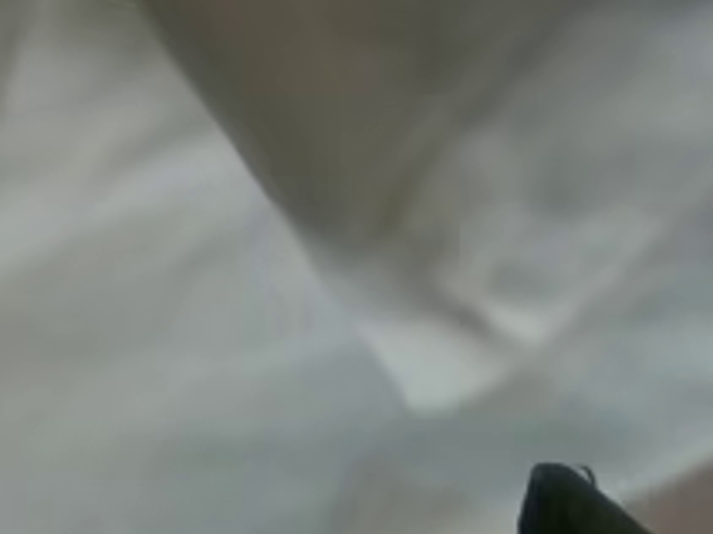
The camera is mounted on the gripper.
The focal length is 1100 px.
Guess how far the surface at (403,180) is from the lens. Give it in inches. 5.5
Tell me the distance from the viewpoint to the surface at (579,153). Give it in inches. 5.4
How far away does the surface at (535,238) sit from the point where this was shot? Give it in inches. 5.6
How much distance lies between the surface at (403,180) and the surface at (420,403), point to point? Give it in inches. 1.2
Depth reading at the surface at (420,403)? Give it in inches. 6.0
